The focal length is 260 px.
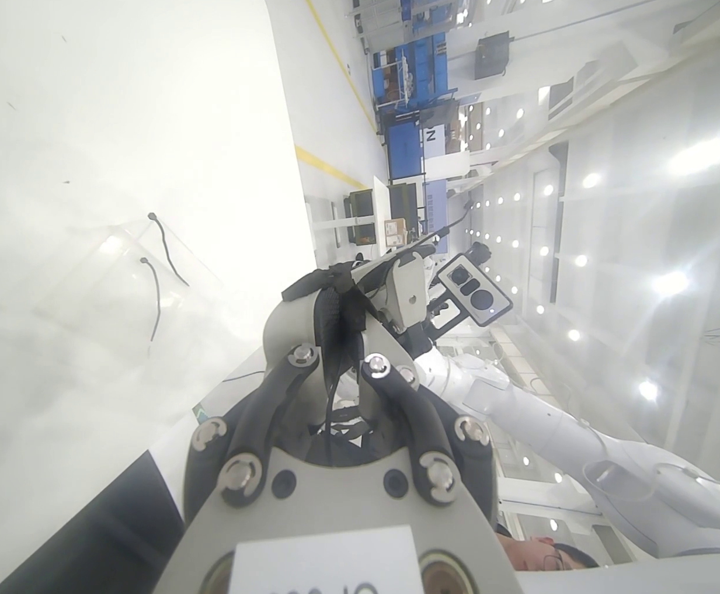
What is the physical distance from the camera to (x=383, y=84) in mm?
5023

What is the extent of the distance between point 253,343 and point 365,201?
9.398 feet

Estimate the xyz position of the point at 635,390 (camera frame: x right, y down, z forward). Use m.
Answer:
(3.702, 1.270, 3.725)

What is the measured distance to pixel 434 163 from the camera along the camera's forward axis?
5916 millimetres

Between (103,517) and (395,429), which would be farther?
(103,517)

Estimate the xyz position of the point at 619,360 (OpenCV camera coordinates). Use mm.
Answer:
(3688, 916, 3929)

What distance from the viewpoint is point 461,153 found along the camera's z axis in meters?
5.887

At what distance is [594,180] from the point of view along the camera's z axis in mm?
4309

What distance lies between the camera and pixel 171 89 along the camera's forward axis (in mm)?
277

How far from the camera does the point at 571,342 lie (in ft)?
15.457

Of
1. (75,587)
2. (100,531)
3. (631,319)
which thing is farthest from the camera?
(631,319)

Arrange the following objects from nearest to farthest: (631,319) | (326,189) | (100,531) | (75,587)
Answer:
1. (75,587)
2. (100,531)
3. (326,189)
4. (631,319)

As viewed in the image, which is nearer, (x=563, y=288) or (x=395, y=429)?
(x=395, y=429)

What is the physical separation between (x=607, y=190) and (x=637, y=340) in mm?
2210

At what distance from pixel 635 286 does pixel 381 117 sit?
5147 millimetres

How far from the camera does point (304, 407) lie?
0.093 meters

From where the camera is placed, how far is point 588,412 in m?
4.246

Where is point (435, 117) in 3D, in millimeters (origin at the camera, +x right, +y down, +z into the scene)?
(1501, -3652, 5411)

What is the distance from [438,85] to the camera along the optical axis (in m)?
4.901

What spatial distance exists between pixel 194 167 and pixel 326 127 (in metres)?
2.841

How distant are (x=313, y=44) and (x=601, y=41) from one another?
14.374 ft

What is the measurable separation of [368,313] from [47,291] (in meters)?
0.228

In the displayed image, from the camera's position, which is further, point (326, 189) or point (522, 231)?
point (522, 231)
